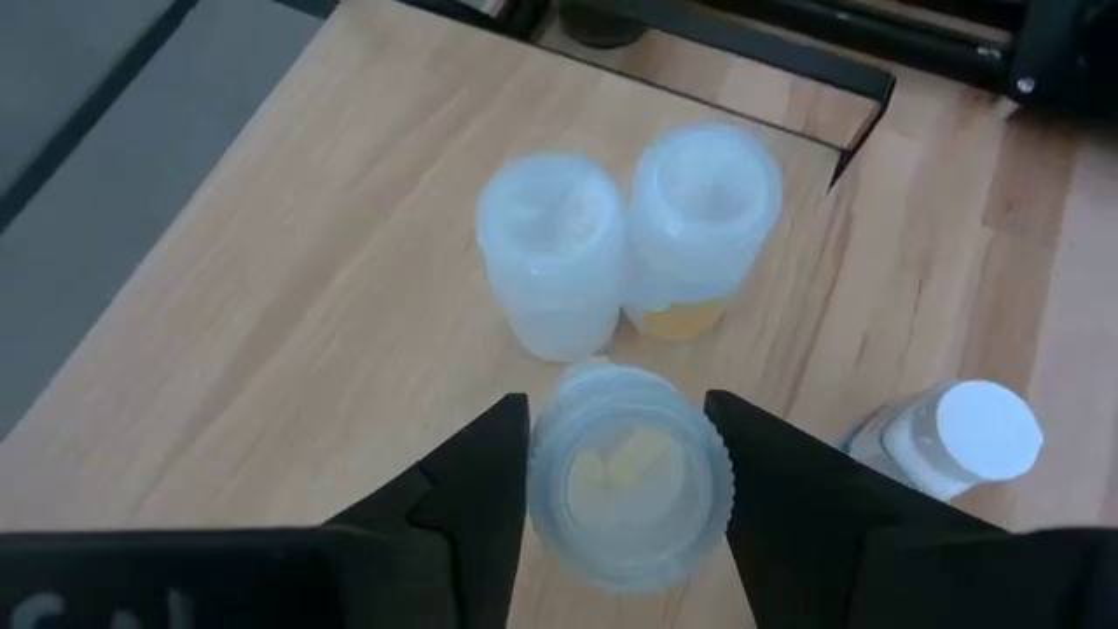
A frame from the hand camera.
- What gripper opening do I need for the white bottle at 549,203?
- 2.9 cm
- The white bottle at 549,203 — depth?
- 11.5 cm
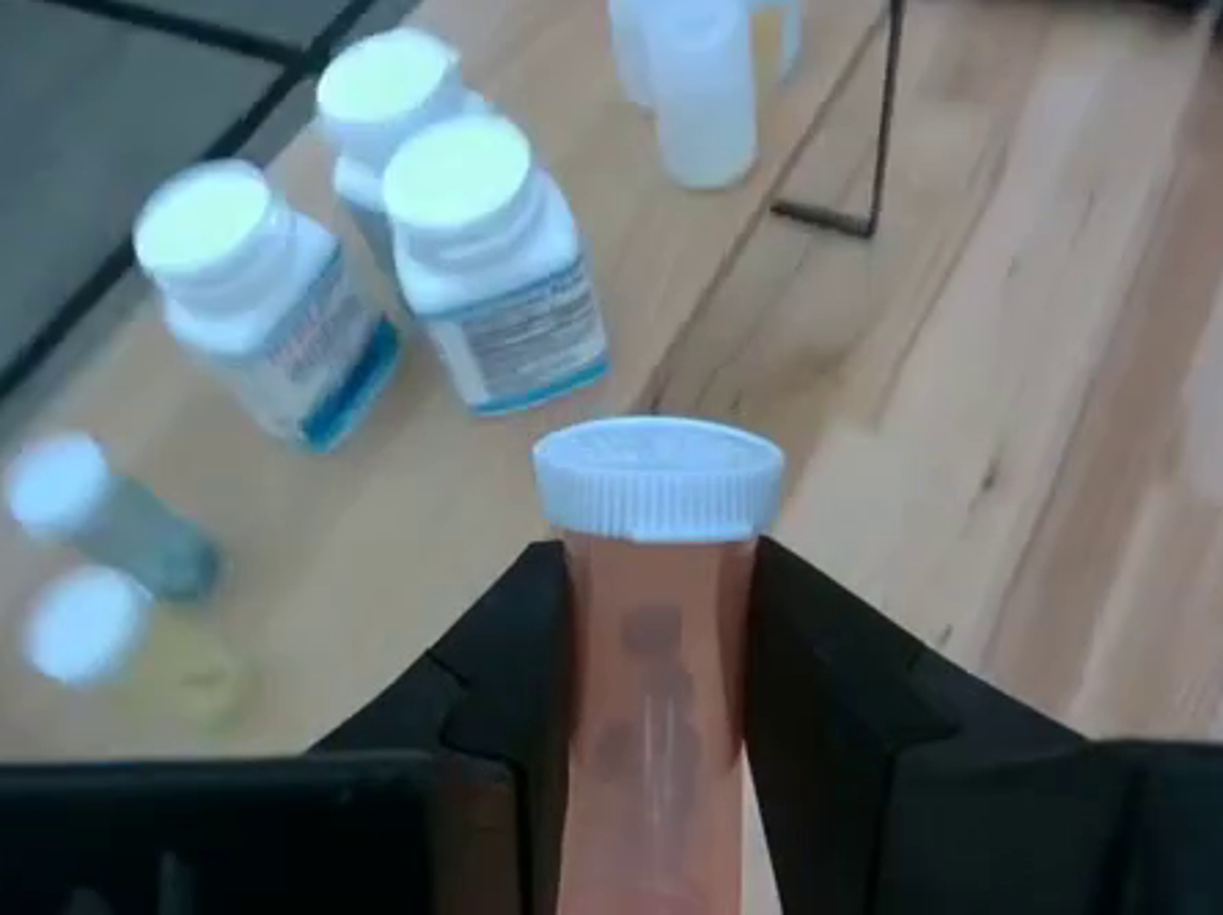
- What gripper opening do I need for the bottle at 490,259?
- 4.8 cm
- The bottle at 490,259 — depth?
- 22.6 cm
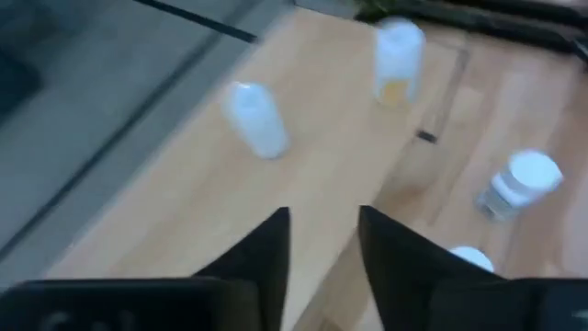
- What gripper opening do I need for the small bottle at 529,177?
- 4.0 cm
- The small bottle at 529,177 — depth?
- 26.9 cm
